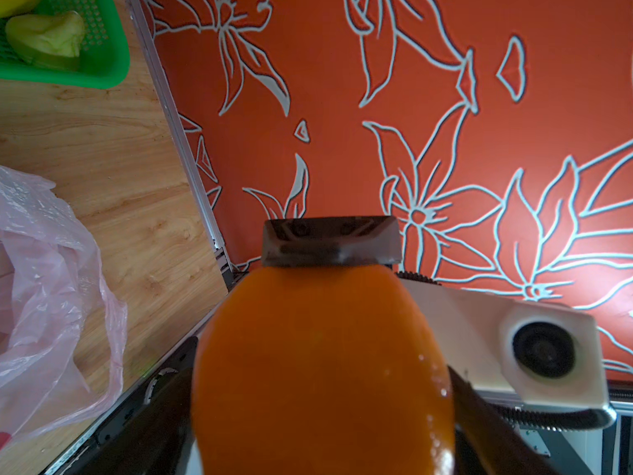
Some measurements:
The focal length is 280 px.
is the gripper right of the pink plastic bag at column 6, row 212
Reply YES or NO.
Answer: YES.
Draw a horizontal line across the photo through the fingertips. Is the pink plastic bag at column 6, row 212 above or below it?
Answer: Above.
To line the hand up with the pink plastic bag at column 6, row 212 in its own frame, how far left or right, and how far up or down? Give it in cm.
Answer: Left 30.8 cm and down 3.1 cm.
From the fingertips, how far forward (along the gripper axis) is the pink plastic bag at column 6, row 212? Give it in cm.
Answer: 19.7 cm.
